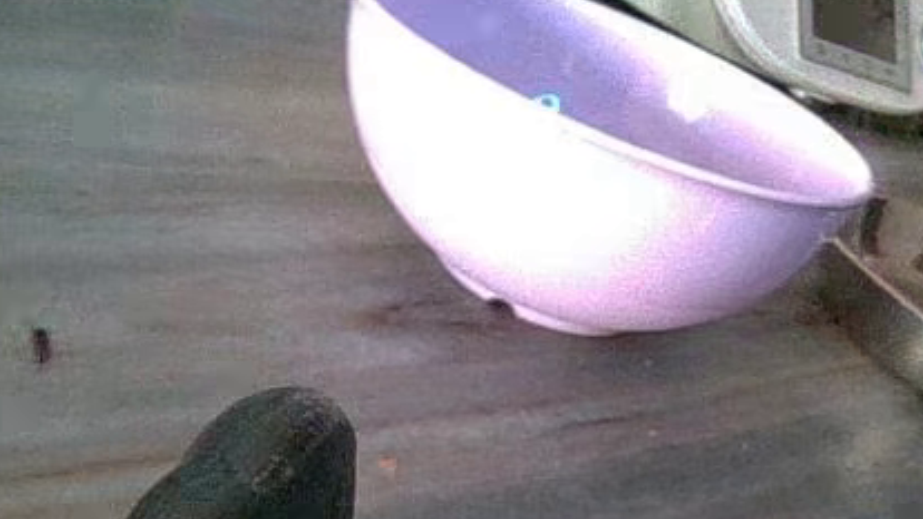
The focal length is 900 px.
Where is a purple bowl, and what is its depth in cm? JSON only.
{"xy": [585, 139], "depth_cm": 17.0}
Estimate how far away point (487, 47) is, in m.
0.271
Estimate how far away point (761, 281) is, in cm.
20.9
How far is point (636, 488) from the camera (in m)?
0.195
